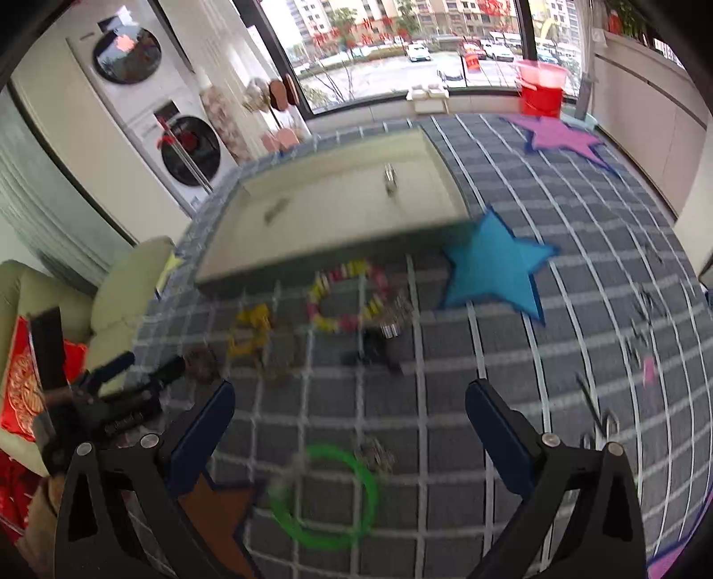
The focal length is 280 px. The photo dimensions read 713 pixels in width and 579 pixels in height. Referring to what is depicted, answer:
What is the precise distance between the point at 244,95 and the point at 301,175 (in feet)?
5.486

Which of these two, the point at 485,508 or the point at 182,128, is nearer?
the point at 485,508

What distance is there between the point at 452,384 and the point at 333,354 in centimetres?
9.3

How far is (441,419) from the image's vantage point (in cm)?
16.1

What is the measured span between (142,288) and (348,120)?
186.3cm

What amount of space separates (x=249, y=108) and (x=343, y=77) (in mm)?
714

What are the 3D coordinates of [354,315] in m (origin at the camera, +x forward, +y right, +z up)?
(0.225, 0.004, -0.009)

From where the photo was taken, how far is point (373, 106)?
1601mm

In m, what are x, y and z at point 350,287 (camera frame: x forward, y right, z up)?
(0.241, 0.001, 0.015)

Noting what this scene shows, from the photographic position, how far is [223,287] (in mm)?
273

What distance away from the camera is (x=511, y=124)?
32.2 cm

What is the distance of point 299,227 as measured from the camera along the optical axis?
12.05 inches

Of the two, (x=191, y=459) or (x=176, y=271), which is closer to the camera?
(x=191, y=459)

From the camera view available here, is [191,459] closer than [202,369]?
Yes

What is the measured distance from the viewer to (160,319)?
31.7 cm

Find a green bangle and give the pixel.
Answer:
(326, 497)

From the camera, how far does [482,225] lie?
234 mm

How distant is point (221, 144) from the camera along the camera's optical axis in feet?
4.942
